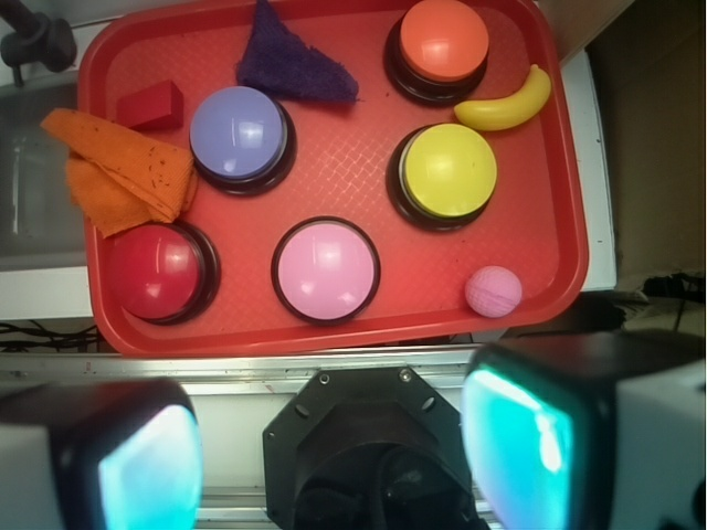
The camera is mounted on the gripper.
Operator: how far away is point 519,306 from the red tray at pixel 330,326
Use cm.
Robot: 16.3
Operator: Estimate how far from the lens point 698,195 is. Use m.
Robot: 0.239
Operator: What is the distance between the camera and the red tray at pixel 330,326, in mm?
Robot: 301
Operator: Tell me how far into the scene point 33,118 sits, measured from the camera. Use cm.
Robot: 31.7
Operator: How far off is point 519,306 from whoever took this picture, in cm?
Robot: 30.8
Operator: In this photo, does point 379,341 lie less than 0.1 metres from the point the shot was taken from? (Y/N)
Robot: N
